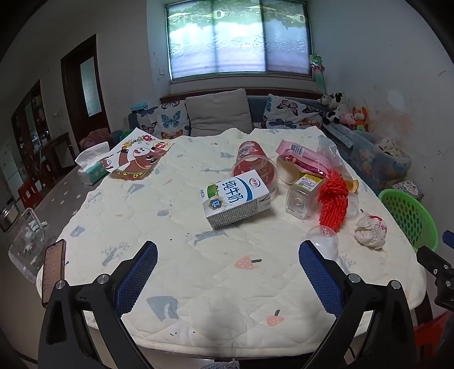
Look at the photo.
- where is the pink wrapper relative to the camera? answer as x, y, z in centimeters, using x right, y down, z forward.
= (14.6, -6.5, 30.9)
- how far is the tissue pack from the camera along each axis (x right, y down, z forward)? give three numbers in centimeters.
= (-45.8, -9.0, 45.7)
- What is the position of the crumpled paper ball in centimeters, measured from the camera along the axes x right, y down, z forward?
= (23.4, 6.3, 20.6)
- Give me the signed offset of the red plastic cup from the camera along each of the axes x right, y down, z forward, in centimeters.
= (4.9, -4.9, 30.7)
